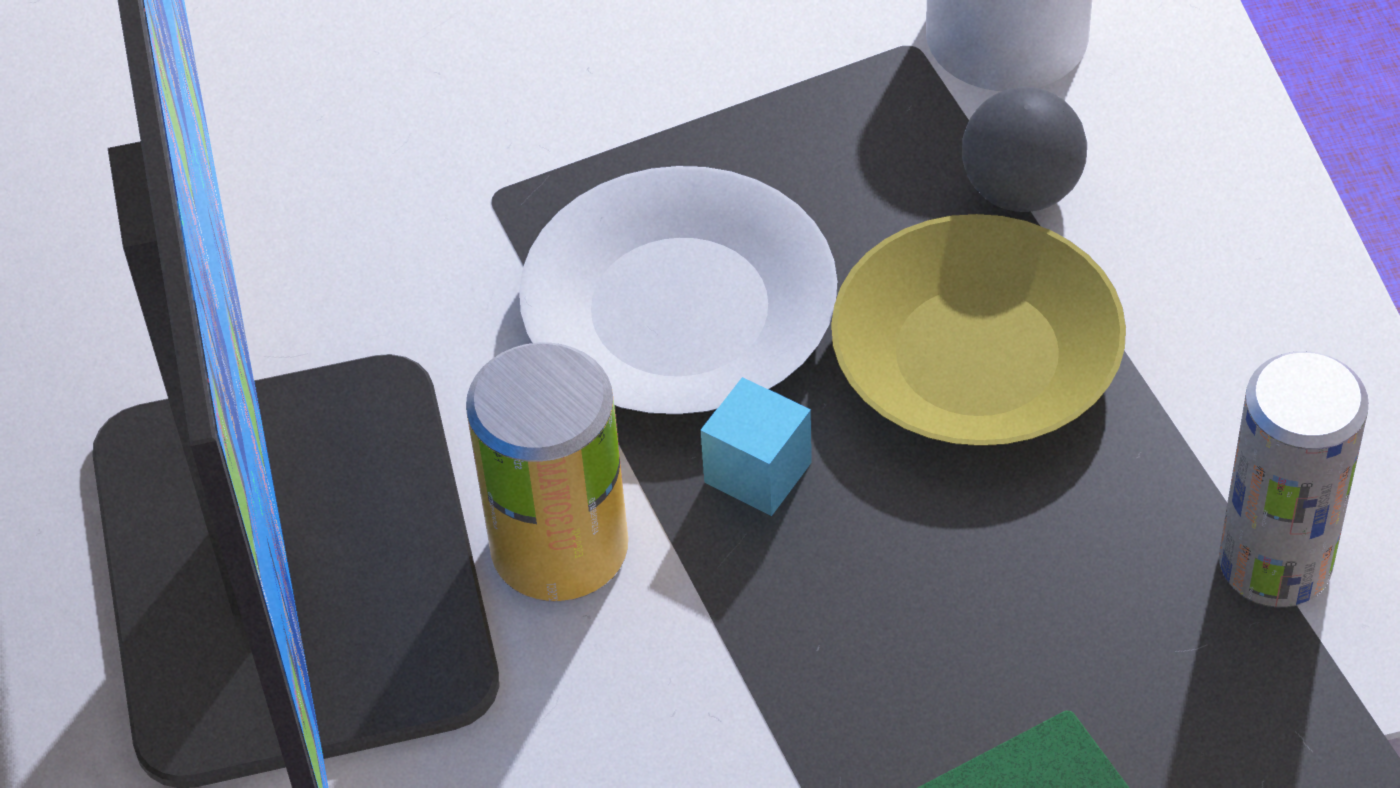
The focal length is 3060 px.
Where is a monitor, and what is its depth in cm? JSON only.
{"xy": [331, 485], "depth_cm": 148.0}
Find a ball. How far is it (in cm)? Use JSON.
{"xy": [1024, 149], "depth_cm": 152.9}
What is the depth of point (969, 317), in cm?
153.2
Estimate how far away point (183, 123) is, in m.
1.192
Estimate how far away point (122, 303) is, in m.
1.567
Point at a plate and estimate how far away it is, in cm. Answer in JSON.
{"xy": [978, 329], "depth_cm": 152.7}
